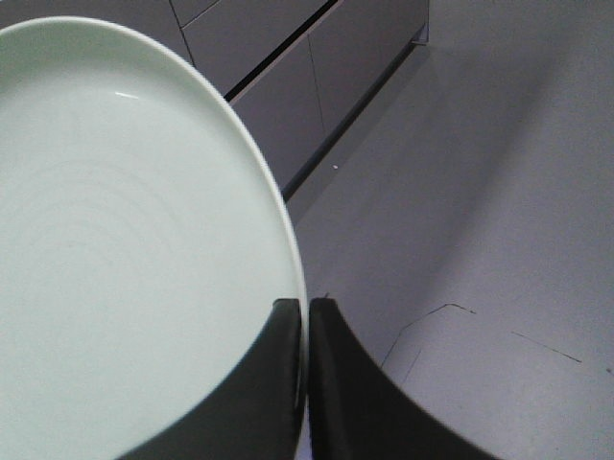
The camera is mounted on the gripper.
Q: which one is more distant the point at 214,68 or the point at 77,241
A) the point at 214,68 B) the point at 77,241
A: A
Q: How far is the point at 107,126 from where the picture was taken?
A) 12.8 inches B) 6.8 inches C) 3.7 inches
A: B
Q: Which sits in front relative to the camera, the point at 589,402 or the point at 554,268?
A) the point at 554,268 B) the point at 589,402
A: B
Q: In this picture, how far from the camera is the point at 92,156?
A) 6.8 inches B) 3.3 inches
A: A
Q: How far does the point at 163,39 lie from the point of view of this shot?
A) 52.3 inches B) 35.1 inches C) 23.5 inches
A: B
